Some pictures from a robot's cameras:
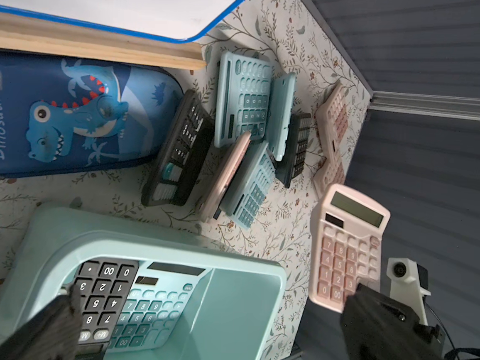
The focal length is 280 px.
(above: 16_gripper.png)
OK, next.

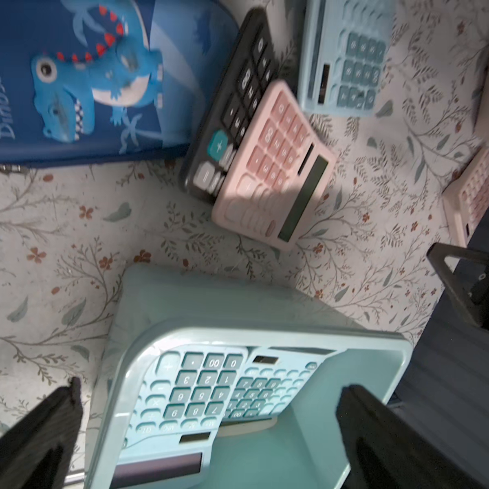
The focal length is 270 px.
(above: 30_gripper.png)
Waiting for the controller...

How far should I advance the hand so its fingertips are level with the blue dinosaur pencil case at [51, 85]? 137 mm.
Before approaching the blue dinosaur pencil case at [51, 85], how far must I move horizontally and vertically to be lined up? Left: 98 mm, then up: 93 mm.
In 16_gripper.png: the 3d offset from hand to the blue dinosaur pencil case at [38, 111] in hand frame Left: 141 mm, then up: 9 mm, then forward: 160 mm.
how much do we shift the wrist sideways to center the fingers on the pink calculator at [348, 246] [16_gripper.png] Right: 182 mm.
